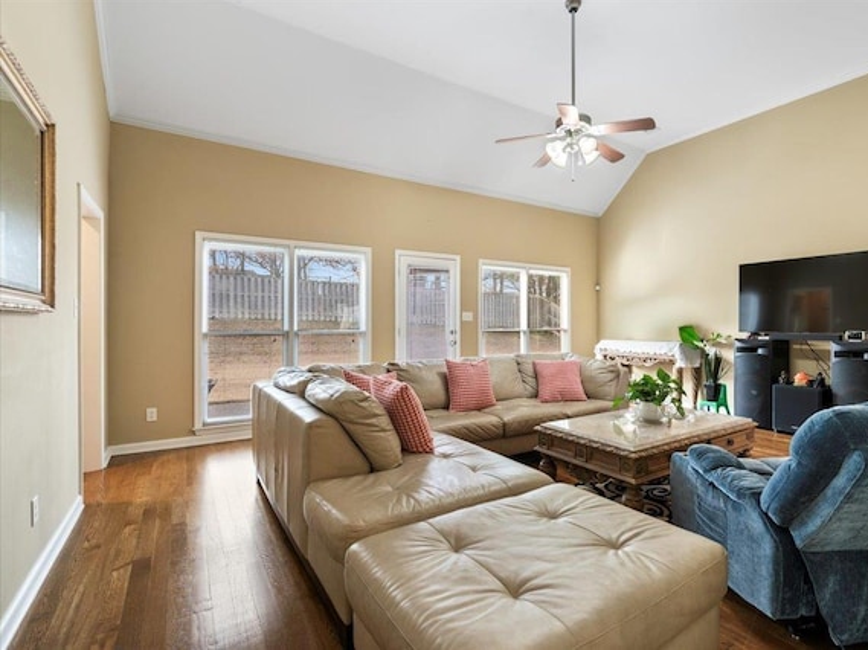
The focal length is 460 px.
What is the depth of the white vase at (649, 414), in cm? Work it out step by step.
Edges: (635, 413), (664, 413)
True span ≈ 20.2 cm
Span in pixels = 664 - 635 = 29 px
Depth = focal length * true span / span in pixels = 460 * 20.2 / 29 = 320.4 cm
